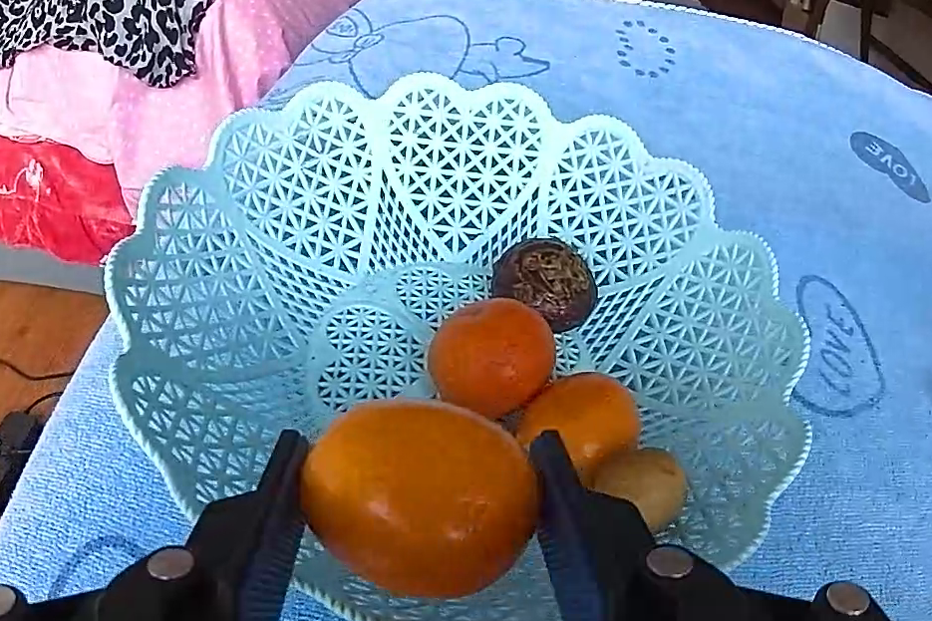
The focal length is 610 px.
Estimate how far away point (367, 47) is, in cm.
39.6
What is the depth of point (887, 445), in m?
0.190
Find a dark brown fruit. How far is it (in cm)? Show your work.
Position in the image: (540, 273)
Endpoints: (503, 254), (594, 308)
Size in the image = √((594 − 503)² + (308 − 254)²) = 106 px
True size ≈ 4.0 cm
Distance from the camera = focal length × true size / size in the image = 610 × 4.0 / 106 = 23.0 cm
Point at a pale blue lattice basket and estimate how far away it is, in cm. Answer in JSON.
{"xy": [280, 286], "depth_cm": 22.2}
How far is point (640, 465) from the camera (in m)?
0.149
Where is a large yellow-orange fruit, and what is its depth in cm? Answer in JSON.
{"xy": [419, 493], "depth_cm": 9.9}
